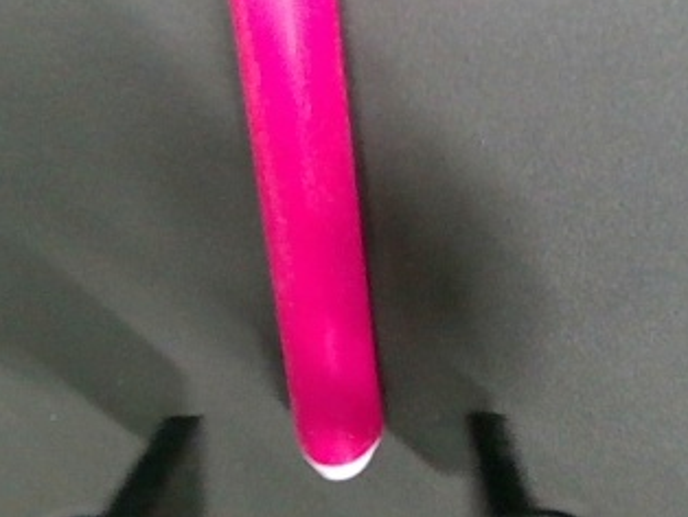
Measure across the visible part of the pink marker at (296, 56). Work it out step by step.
True size: about 1.5 cm
Edge pixels: (240, 63), (342, 52)
Size in pixels = sqrt((342 - 240)^2 + (63 - 52)^2) = 103 px
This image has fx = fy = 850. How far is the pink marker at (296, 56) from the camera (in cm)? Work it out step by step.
Depth = focal length * true size / size in pixels = 850 * 1.5 / 103 = 12.4 cm
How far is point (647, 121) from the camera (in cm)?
13.2
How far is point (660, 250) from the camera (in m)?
0.141
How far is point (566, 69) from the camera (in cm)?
13.0
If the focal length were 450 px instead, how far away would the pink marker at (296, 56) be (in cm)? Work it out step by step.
Depth = focal length * true size / size in pixels = 450 * 1.5 / 103 = 6.6 cm
